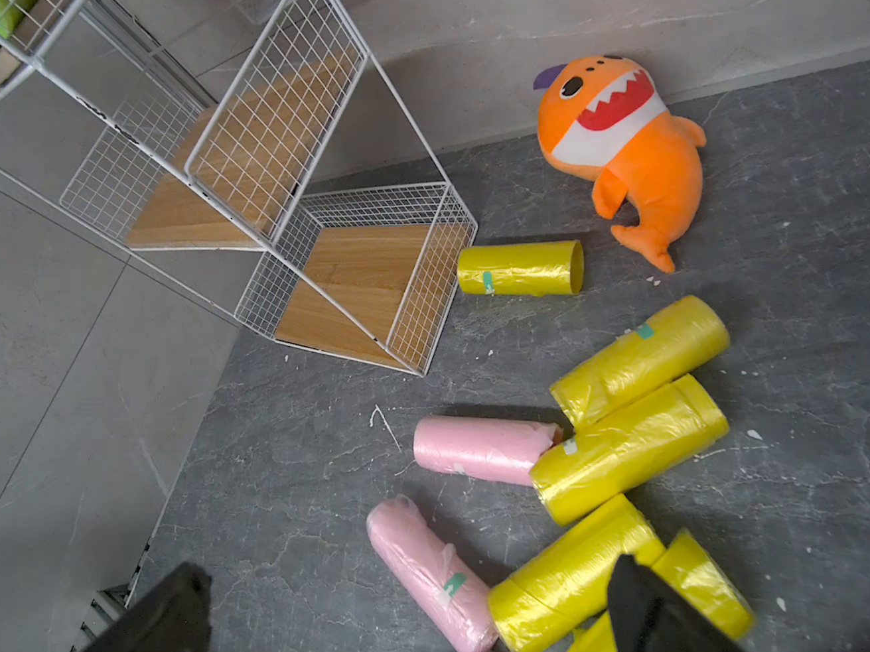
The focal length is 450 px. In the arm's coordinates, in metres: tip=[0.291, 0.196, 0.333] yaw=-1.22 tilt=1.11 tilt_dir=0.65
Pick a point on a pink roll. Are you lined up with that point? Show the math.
Pink roll: pixel (448, 591)
Where the gripper would land if lowered straight down: (640, 618)
Error right in the picture ≈ -0.135 m
Error up in the picture ≈ 0.016 m
Picture right, in the arm's axes = (cos(yaw), sin(yaw)) = (cos(-1.22), sin(-1.22)) = (0.344, -0.939)
Picture up, in the arm's axes = (-sin(yaw), cos(yaw)) = (0.939, 0.344)
Move = error right · picture right + error up · picture up = -0.135 · (0.344, -0.939) + 0.016 · (0.939, 0.344) = (-0.031, 0.132) m
New position = tip + move = (0.291, 0.196) + (-0.031, 0.132) = (0.260, 0.328) m
Length of the move = √((-0.031)² + 0.132²) = 0.136 m
Lined up (within 0.02 m)? 0.136 ≥ 0.02, so no
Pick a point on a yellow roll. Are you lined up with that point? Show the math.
Yellow roll: pixel (678, 339)
Where the gripper would land if lowered straight down: (640, 618)
Error right in the picture ≈ 0.076 m
Error up in the picture ≈ 0.173 m
Picture right, in the arm's axes = (cos(yaw), sin(yaw)) = (cos(-1.22), sin(-1.22)) = (0.344, -0.939)
Picture up, in the arm's axes = (-sin(yaw), cos(yaw)) = (0.939, 0.344)
Move = error right · picture right + error up · picture up = 0.076 · (0.344, -0.939) + 0.173 · (0.939, 0.344) = (0.189, -0.012) m
New position = tip + move = (0.291, 0.196) + (0.189, -0.012) = (0.480, 0.184) m
Length of the move = √(0.189² + (-0.012)²) = 0.189 m
Lined up (within 0.02 m)? 0.189 ≥ 0.02, so no
